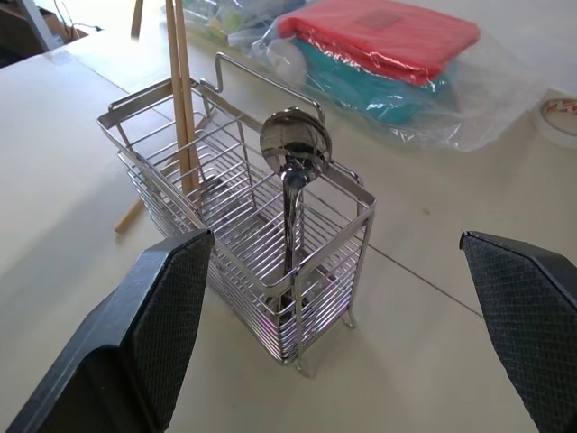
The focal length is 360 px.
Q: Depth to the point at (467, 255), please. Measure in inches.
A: 3.9 in
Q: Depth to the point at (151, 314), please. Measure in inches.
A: 2.5 in
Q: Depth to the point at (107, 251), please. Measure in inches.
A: 14.4 in
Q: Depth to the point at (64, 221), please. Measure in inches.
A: 15.5 in
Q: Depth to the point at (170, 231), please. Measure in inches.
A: 13.8 in
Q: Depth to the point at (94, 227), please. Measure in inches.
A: 15.2 in
